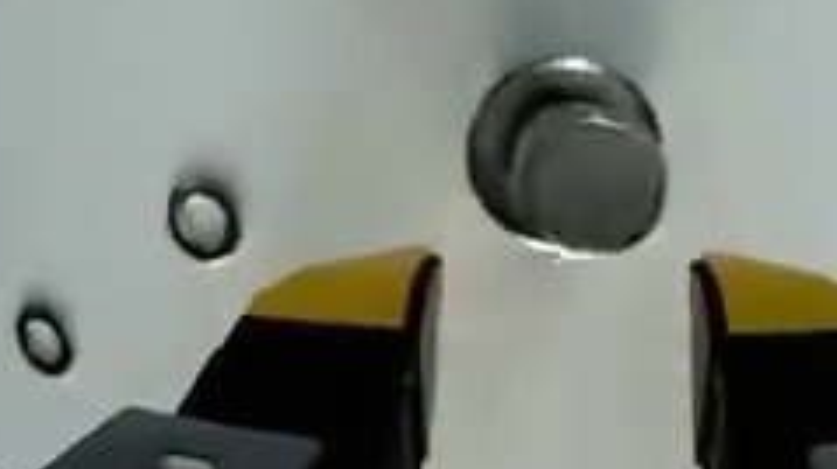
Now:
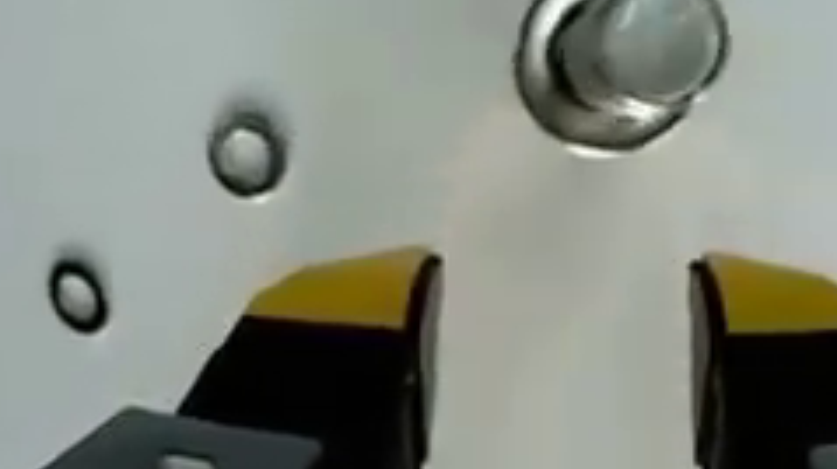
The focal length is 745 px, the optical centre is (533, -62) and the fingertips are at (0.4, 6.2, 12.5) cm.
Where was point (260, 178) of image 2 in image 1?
[217, 243]
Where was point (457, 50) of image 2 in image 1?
[419, 117]
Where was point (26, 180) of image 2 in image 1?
out of view
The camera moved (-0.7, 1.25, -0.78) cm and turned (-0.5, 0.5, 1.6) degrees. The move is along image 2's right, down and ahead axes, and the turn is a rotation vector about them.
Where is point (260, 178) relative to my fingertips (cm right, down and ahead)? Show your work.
In image 1: (217, 243)
Lens distortion: too large to triangulate
Depth ≈ 14.6 cm
Right of the camera ≈ -5.9 cm
Down from the camera ≈ 5.2 cm
From the fingertips = (right, down, depth) − fingertips = (-5.9, 5.2, 14.6) − (0.4, 6.2, 12.5) = (-6.3, -1.0, 2.1) cm
Is that point where the fingertips would close? no
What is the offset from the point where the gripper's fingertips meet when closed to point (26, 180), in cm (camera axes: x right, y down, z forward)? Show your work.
In image 1: out of view, so can't triangulate
Depth ≈ 14.5 cm
Right of the camera ≈ -12.5 cm
Down from the camera ≈ 6.0 cm
From the fingertips = (right, down, depth) − fingertips = (-12.5, 6.0, 14.5) − (0.4, 6.2, 12.5) = (-12.9, -0.2, 2.0) cm
Is that point where the fingertips would close? no
